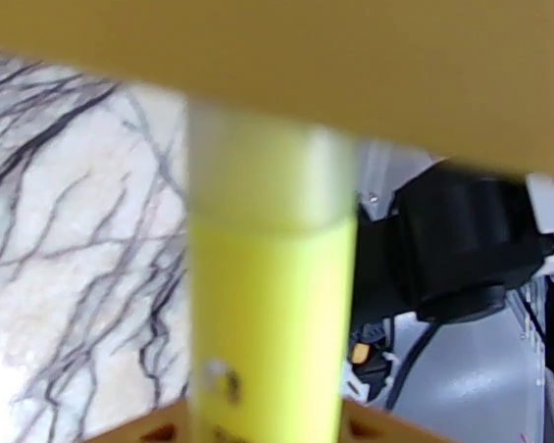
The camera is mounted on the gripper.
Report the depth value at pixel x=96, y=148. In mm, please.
~304 millimetres
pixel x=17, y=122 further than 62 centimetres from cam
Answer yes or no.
no
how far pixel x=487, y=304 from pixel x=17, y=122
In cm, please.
~25.4 centimetres
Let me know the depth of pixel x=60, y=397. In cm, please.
~25.0 centimetres
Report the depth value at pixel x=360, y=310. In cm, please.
~39.1 centimetres
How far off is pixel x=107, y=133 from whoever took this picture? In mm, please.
~312 millimetres
